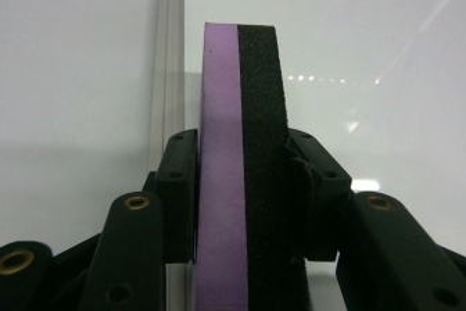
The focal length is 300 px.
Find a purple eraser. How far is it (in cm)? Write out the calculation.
Location: (222, 249)
Edge pixels: (200, 167), (243, 167)
Size in the image = 243 - 200 = 43 px
Actual size ≈ 1.1 cm
Distance from the camera = focal length · actual size / size in the image = 300 · 1.1 / 43 = 7.7 cm
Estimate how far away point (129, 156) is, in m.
0.15
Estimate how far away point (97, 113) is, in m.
0.16
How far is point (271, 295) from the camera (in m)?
0.07
